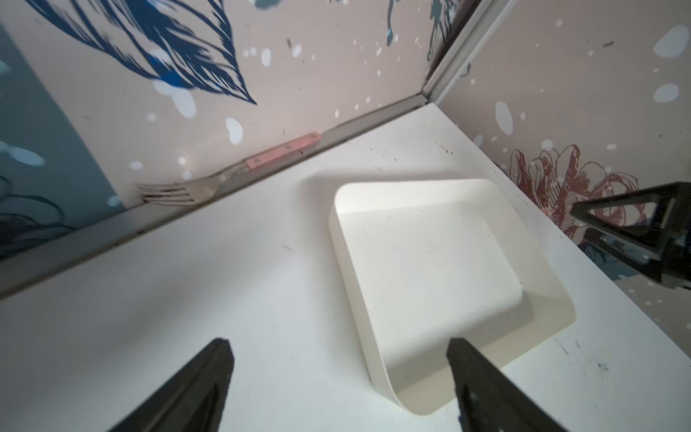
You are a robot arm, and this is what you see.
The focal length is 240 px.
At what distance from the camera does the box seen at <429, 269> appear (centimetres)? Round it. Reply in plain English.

From the viewpoint of this photo, the box seen at <429, 269> is 29 cm away.

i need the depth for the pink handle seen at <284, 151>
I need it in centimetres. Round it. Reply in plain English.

The pink handle seen at <284, 151> has a depth from the camera of 31 cm.

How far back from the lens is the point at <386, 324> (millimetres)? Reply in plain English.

From the viewpoint of this photo, the point at <386, 324> is 236 mm away.

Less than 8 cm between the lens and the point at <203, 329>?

nope

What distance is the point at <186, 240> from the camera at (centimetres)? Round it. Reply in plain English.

The point at <186, 240> is at a depth of 21 cm.

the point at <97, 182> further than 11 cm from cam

yep

